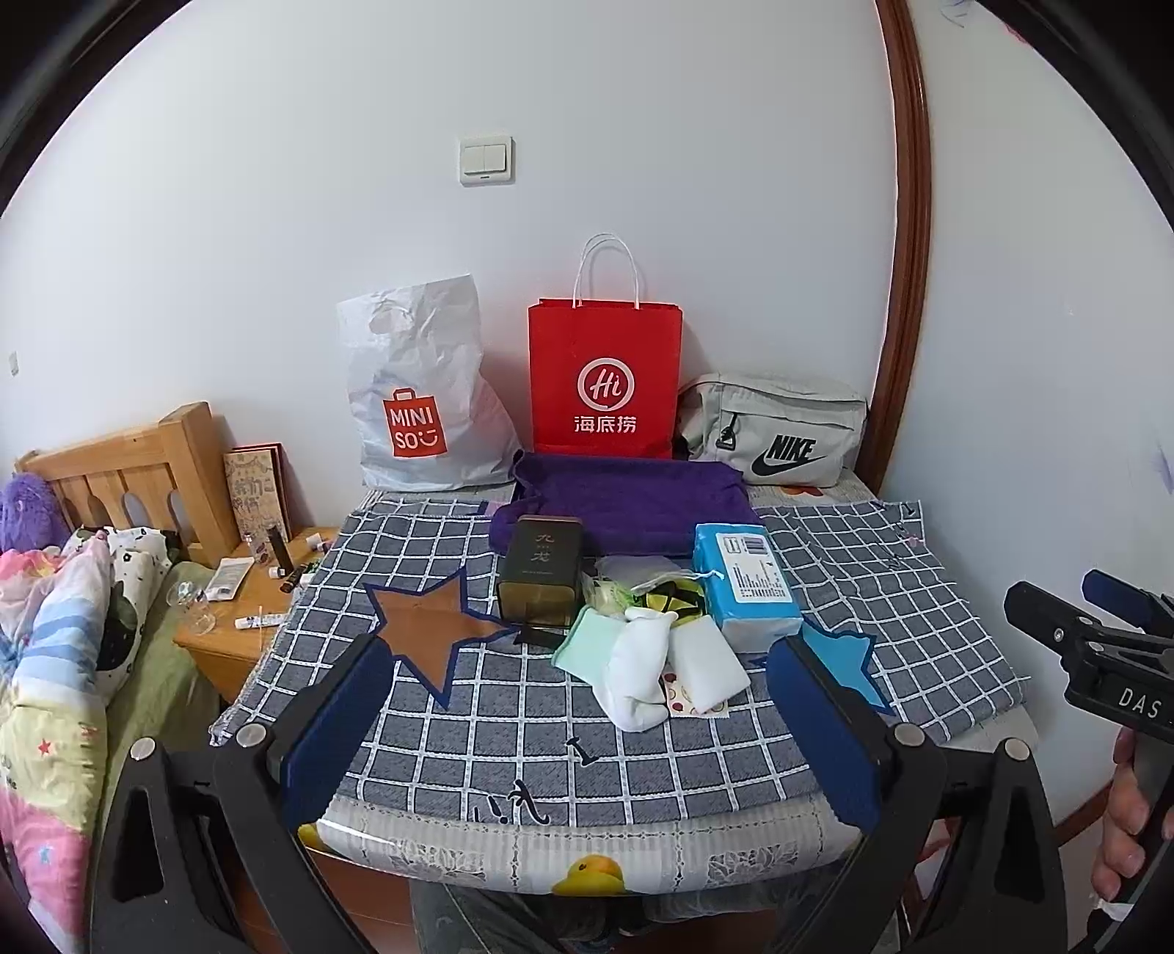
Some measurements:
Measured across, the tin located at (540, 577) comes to 8.0 cm.
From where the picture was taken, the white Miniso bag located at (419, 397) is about 56.9 cm away.
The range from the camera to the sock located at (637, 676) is 35.9 cm.
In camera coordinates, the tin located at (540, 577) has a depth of 44.1 cm.
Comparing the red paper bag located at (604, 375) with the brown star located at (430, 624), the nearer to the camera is the brown star.
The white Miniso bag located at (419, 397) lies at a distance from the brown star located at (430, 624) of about 30.3 cm.
